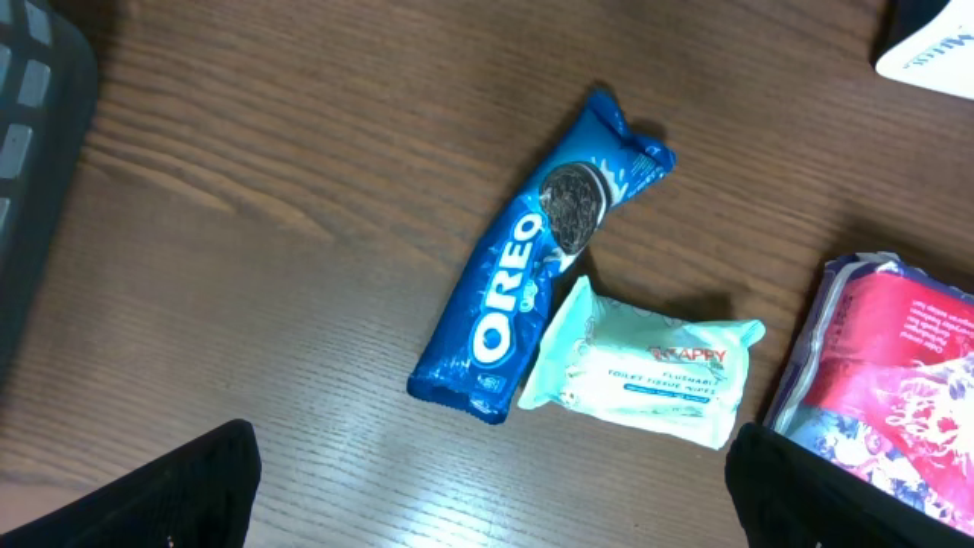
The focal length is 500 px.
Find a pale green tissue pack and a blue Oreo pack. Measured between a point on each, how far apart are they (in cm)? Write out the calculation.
Pale green tissue pack: pixel (644, 370), depth ≈ 26.2 cm
Blue Oreo pack: pixel (606, 162), depth ≈ 26.2 cm
Difference in the image plane ≈ 11.2 cm
Depth difference = 26.2 − 26.2 = 0.0 cm
Straight-line distance = √(difference in the image plane² + depth difference²) = √(11.2² + 0.0²) = 11.2 cm
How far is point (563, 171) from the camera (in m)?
0.262
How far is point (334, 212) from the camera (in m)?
0.290
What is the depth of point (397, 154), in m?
0.289
